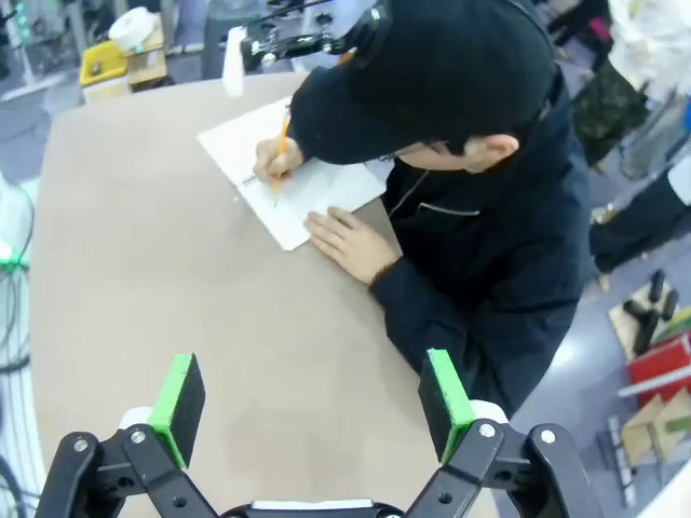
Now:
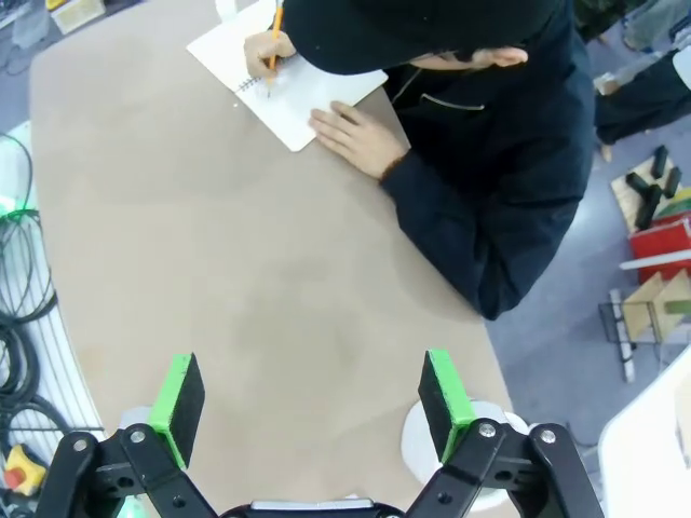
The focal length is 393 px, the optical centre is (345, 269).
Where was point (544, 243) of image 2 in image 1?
[538, 349]
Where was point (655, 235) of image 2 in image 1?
[654, 358]
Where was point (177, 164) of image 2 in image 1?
[171, 246]
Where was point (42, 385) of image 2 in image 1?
[2, 441]
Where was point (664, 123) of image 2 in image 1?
[661, 243]
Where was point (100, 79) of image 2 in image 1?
[113, 152]
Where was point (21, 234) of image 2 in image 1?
[10, 286]
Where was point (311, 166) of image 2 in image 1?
[302, 267]
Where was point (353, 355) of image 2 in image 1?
[328, 465]
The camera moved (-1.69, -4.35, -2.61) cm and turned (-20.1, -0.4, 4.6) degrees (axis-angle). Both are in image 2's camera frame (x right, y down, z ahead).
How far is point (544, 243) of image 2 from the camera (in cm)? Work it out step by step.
Match in image 1: (538, 349)
Lens distortion: too large to triangulate
Estimated depth ≈ 47.8 cm
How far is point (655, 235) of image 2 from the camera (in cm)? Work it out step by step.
Match in image 1: (654, 358)
Lens distortion: too large to triangulate
Estimated depth ≈ 155.5 cm
